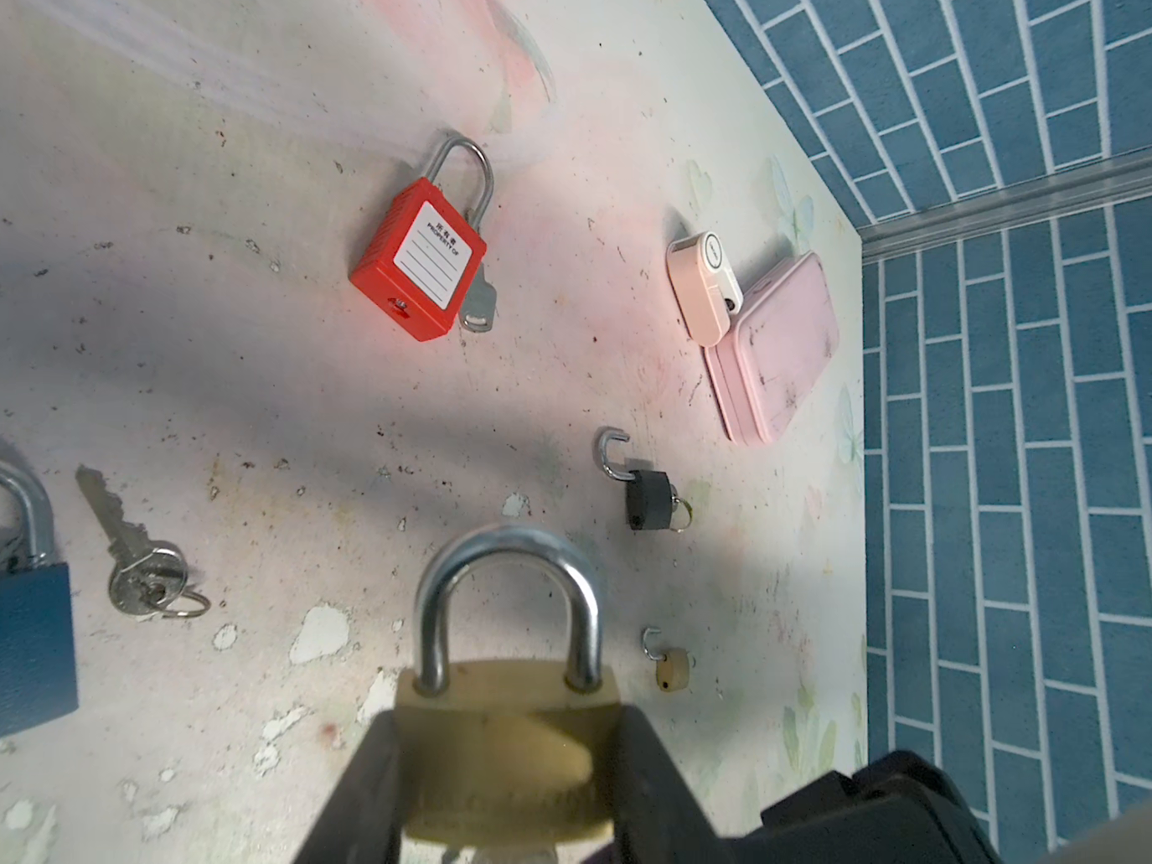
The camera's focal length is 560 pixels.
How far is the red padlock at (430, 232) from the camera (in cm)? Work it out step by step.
Physical span ~ 4.1 cm
Opposite edges: (390, 209), (480, 261)
Apparent span = sqrt((480 - 390)**2 + (261 - 209)**2) = 104 px
Depth = focal length * physical span / apparent span = 560 * 4.1 / 104 = 22.1 cm
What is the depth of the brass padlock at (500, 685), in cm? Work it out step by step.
Physical span ~ 3.4 cm
Opposite edges: (399, 685), (616, 685)
Apparent span = 616 - 399 = 217 px
Depth = focal length * physical span / apparent span = 560 * 3.4 / 217 = 8.8 cm
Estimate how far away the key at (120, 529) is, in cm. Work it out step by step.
Physical span ~ 4.6 cm
Opposite edges: (86, 467), (168, 616)
Apparent span = sqrt((168 - 86)**2 + (616 - 467)**2) = 170 px
Depth = focal length * physical span / apparent span = 560 * 4.6 / 170 = 15.2 cm
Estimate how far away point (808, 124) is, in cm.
59.6
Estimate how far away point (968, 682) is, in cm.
58.0
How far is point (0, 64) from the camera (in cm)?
15.2
